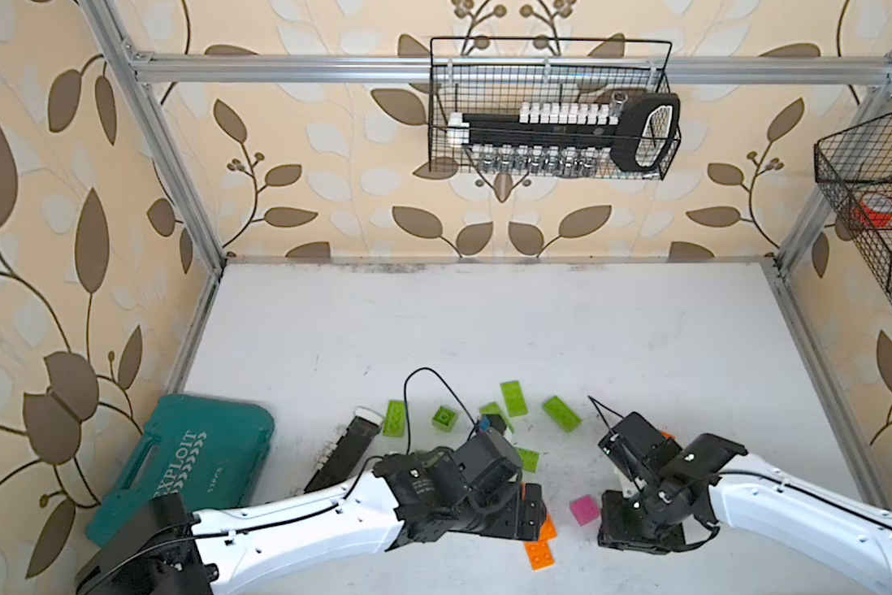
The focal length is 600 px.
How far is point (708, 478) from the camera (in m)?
0.589
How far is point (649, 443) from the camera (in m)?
0.687
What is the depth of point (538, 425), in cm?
99.5
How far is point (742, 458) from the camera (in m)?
0.597
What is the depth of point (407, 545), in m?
0.590
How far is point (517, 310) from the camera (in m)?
1.166
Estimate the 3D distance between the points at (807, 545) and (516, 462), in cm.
27.0
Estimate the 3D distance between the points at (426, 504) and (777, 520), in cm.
31.9
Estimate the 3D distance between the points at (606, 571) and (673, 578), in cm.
9.2
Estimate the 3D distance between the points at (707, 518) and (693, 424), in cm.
41.6
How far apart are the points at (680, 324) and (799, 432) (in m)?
0.270
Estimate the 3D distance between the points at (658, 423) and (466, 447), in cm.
50.0
